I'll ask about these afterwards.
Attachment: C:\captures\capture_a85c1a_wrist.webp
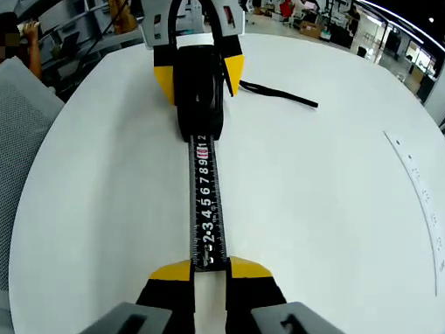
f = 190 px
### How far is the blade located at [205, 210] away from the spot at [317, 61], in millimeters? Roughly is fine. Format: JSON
{"estimate_mm": 442}

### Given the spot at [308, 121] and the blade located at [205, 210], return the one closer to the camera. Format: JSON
{"estimate": "blade located at [205, 210]"}

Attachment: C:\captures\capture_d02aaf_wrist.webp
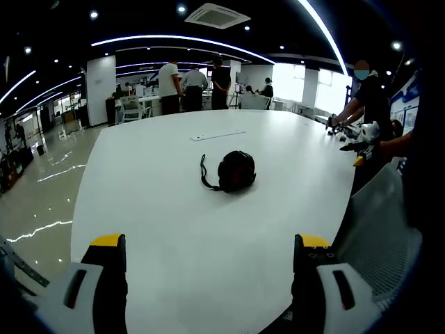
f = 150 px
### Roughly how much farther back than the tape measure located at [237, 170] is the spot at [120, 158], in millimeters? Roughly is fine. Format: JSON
{"estimate_mm": 134}

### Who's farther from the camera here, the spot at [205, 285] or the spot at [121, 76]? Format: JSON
{"estimate": "spot at [121, 76]"}

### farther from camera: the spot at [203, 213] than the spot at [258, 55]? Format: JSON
{"estimate": false}

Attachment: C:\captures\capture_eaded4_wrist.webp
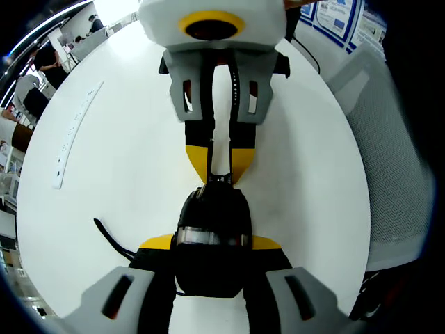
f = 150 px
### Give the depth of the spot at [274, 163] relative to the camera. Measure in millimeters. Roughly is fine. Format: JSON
{"estimate_mm": 166}

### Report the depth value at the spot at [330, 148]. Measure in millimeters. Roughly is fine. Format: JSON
{"estimate_mm": 173}

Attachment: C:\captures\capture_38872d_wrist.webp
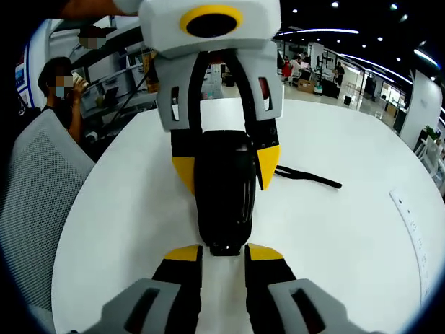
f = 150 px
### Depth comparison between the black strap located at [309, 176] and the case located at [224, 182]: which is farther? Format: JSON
{"estimate": "black strap"}

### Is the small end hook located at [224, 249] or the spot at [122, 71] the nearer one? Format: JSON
{"estimate": "small end hook located at [224, 249]"}

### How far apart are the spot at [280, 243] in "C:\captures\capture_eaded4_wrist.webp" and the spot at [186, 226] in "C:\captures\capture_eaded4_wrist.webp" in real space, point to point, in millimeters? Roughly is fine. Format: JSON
{"estimate_mm": 120}

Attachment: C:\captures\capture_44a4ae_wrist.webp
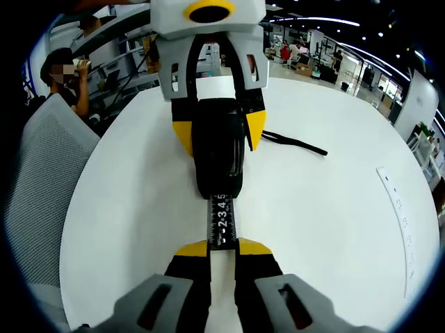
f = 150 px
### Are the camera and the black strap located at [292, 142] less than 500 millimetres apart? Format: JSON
{"estimate": true}

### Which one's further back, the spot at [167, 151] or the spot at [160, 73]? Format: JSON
{"estimate": "spot at [167, 151]"}

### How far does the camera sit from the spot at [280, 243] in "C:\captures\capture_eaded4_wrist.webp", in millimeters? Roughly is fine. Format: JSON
{"estimate_mm": 136}

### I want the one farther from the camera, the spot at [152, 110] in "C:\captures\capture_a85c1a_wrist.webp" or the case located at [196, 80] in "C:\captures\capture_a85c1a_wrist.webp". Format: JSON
{"estimate": "spot at [152, 110] in \"C:\\captures\\capture_a85c1a_wrist.webp\""}

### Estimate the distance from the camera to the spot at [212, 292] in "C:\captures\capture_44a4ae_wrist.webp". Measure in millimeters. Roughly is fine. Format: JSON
{"estimate_mm": 96}

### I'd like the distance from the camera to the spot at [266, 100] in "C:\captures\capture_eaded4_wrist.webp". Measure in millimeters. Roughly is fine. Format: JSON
{"estimate_mm": 99}

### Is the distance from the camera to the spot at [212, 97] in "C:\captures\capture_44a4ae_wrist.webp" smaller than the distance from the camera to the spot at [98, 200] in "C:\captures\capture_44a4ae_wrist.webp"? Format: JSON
{"estimate": false}

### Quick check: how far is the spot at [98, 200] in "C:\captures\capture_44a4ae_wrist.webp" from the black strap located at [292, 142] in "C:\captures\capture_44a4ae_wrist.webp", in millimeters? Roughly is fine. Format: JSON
{"estimate_mm": 297}

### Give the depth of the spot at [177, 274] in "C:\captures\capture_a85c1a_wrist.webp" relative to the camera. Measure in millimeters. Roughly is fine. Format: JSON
{"estimate_mm": 81}

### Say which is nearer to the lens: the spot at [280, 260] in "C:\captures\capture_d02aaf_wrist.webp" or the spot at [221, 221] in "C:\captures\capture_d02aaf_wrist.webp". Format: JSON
{"estimate": "spot at [280, 260] in \"C:\\captures\\capture_d02aaf_wrist.webp\""}

